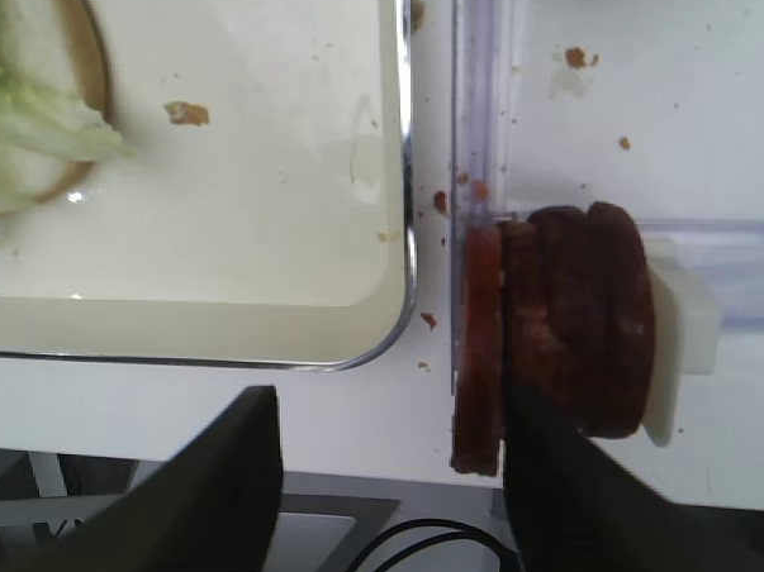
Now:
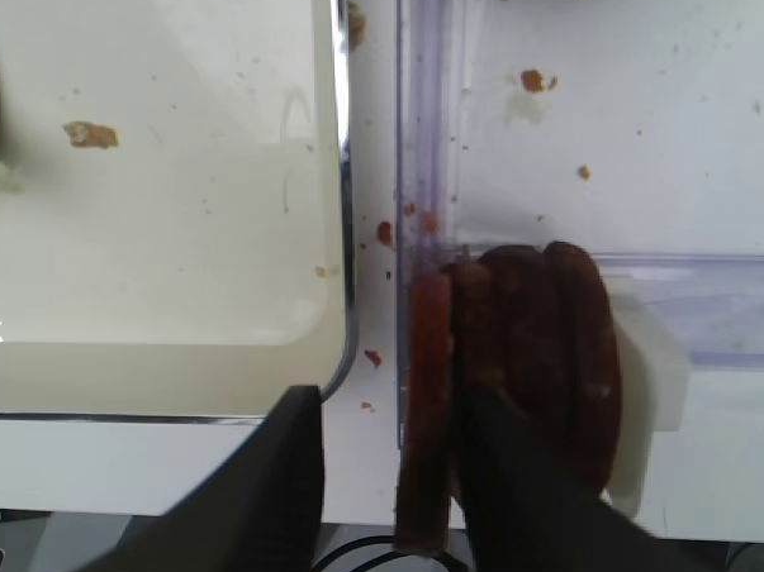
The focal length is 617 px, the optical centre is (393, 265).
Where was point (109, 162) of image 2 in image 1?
[202, 138]
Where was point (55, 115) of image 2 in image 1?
[157, 96]
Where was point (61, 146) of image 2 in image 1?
[162, 122]
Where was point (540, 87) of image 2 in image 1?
[583, 64]
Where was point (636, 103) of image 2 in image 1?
[674, 77]
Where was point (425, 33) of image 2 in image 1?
[478, 17]
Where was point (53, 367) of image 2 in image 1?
[149, 320]
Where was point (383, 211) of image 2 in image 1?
[439, 182]
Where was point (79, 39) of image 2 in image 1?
[179, 31]
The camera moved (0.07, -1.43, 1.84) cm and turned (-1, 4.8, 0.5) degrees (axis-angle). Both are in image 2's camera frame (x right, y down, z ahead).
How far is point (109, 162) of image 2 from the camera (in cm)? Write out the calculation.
Same point in image 1: (202, 138)
Lens distortion: small
Without the rotation = (202, 138) rotated by (1, -4.8, -0.5) degrees = (142, 125)
Disparity in y = 125 - 162 = -37 px
Pixels from centre = 125 - 265 = -140 px
Depth = (focal length * move down - pixels from centre * move ahead) / disparity = (617 * (-1.43) - (-140) * 1.84) / (-37) = (-882.31 - (-257.6)) / (-37) = -624.71 / (-37) = 16.9 cm
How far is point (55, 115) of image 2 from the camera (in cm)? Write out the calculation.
Same point in image 1: (157, 96)
Lens distortion: small
Without the rotation = (157, 96) rotated by (1, -4.8, -0.5) degrees = (93, 80)
Disparity in x = 93 - 55 = 38 px
Pixels from centre = 93 - 393 = -300 px
Depth = (focal length * move right - pixels from centre * move ahead) / disparity = (617 * 0.07 - (-300) * 1.84) / 38 = (43.19 - (-552)) / 38 = 595.19 / 38 = 15.7 cm
